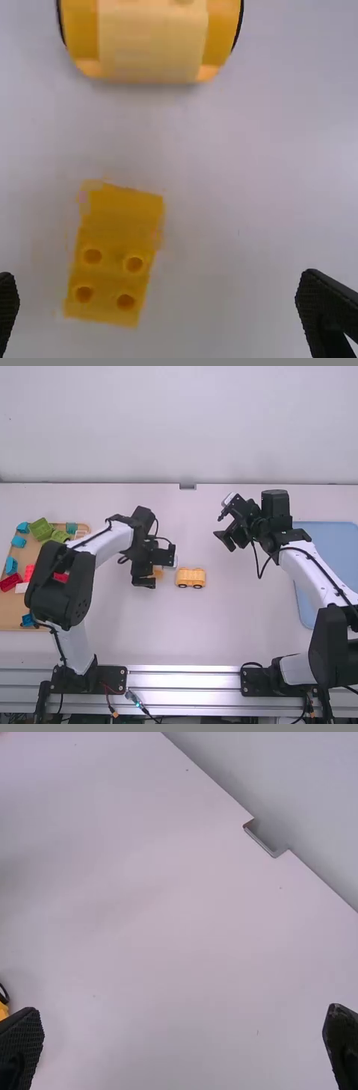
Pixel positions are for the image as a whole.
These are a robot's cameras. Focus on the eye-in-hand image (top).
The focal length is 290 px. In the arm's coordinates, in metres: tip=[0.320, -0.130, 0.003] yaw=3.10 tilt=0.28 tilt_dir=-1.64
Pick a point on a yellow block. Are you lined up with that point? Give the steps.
Yellow block: pixel (113, 253)
Spot straight below the gripper: (158, 263)
Offset right in the image ≈ -0.016 m
Offset up in the image ≈ 0.005 m
Image right, in the arm's axes = (cos(yaw), sin(yaw)) = (cos(3.10), sin(3.10)) = (-0.999, 0.042)
Image up, in the arm's axes = (-sin(yaw), cos(yaw)) = (-0.042, -0.999)
Move = offset right × image right + offset up × image up = -0.016 × (-0.999, 0.042) + 0.005 × (-0.042, -0.999) = (0.016, -0.006) m
Target = tip + move = (0.320, -0.130) + (0.016, -0.006) = (0.336, -0.136) m
Distance to move = √(0.016² + (-0.006)²) = 0.017 m
Lined up (within 0.02 m)? 0.017 < 0.02, so yes
